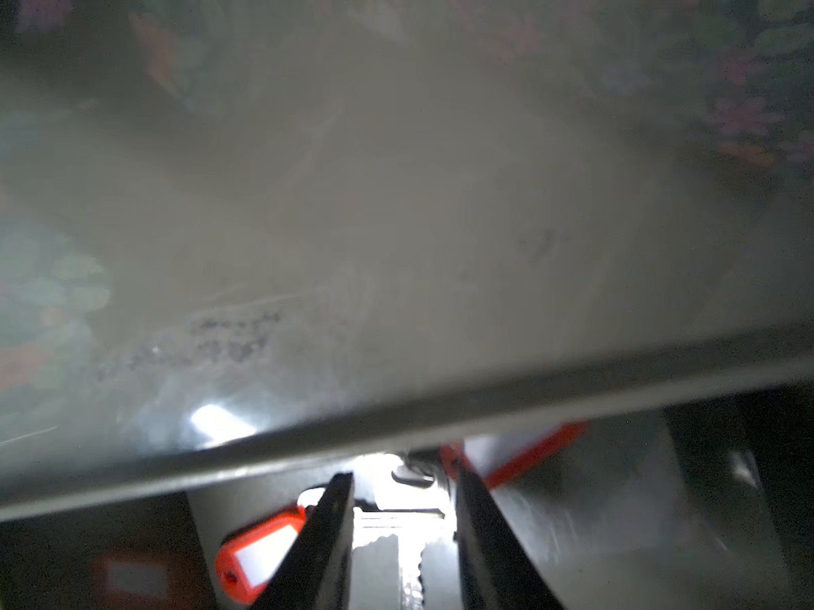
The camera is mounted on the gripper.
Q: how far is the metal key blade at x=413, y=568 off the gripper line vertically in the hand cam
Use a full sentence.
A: The TCP, moving up or down in the tool frame to center on the metal key blade at x=413, y=568, needs to go 39 mm down.
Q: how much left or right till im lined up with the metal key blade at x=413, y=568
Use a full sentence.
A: The arm's lateral step to align the jaws with the metal key blade at x=413, y=568 is 5 mm right.
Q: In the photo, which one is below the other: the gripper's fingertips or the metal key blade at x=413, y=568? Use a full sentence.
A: In the photo, the metal key blade at x=413, y=568 is below the gripper's fingertips.
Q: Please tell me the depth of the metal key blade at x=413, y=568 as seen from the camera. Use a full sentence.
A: From the look of it, the metal key blade at x=413, y=568 is 115 mm from the camera.
